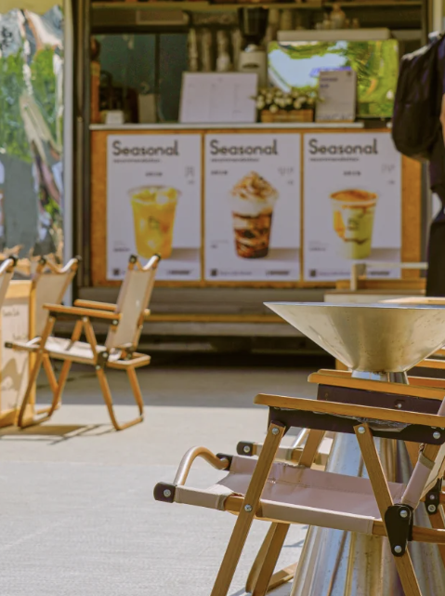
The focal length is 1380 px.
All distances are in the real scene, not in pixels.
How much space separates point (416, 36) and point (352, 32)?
55 centimetres

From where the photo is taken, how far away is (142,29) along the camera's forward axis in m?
12.1

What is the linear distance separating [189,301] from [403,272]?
1.76 meters

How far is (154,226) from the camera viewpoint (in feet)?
37.5

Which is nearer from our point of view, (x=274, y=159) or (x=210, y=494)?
(x=210, y=494)

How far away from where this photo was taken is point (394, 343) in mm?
3623

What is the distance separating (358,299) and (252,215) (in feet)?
9.43

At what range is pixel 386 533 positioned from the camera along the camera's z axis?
316 cm

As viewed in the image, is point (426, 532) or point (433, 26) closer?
point (426, 532)

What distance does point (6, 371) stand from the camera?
7828 mm

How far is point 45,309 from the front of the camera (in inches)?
317

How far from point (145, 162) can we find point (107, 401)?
3969mm

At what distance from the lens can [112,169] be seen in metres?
11.5

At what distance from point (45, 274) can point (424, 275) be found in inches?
159

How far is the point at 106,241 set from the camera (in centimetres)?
1150

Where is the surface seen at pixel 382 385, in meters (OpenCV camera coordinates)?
(0.38, 0.21, 3.27)

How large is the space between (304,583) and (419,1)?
28.1 feet

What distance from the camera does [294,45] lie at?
462 inches

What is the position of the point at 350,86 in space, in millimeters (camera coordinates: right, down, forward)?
(1063, -1750, 11390)

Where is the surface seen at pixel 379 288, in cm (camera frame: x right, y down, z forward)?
(108, -6, 947)

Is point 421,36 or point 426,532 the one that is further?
point 421,36
